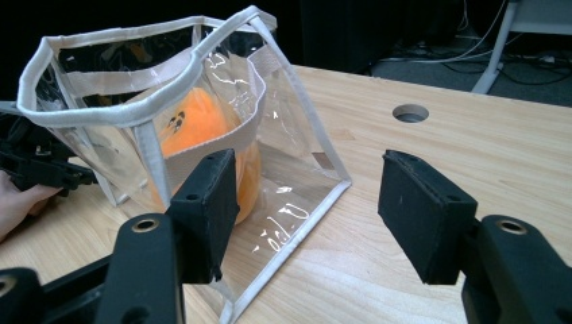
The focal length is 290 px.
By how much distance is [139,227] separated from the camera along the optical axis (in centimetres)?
6.7

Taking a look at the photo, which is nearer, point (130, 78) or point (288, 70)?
point (288, 70)

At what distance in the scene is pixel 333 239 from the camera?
0.297 meters

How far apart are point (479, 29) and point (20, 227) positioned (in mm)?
2157

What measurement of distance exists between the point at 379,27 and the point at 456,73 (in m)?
0.514

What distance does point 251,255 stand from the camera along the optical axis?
11.75 inches

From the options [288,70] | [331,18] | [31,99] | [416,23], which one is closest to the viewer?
[31,99]

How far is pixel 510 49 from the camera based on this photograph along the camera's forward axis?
1719 mm

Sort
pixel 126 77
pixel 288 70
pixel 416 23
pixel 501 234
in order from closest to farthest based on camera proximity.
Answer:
pixel 501 234, pixel 288 70, pixel 126 77, pixel 416 23

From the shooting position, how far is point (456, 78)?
1630 millimetres

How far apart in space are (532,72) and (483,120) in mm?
1620

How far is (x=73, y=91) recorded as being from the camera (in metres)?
0.289

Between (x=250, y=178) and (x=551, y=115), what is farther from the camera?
(x=551, y=115)

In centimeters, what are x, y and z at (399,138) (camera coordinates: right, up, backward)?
(15.4, 3.1, -39.3)

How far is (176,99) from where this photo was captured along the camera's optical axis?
6.44 inches

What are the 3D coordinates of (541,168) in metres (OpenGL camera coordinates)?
(0.279, -0.007, -0.317)

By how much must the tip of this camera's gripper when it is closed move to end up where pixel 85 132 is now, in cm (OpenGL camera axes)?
(-13.3, 2.4, -6.8)

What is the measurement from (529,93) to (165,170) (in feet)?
5.966

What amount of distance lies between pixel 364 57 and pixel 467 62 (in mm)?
620

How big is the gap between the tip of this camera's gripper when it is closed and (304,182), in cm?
25.0

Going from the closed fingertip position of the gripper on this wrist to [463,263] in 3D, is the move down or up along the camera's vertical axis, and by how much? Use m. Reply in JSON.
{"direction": "down", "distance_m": 0.019}

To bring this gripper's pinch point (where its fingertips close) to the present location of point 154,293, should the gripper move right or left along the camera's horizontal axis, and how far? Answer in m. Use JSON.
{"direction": "left", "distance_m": 0.031}

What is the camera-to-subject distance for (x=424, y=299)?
240mm

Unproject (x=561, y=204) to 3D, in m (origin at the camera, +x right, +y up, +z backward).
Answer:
(0.267, -0.041, -0.281)

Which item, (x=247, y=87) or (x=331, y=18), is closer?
(x=247, y=87)

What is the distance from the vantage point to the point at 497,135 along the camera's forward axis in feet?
1.197

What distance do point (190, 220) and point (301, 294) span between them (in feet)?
0.718
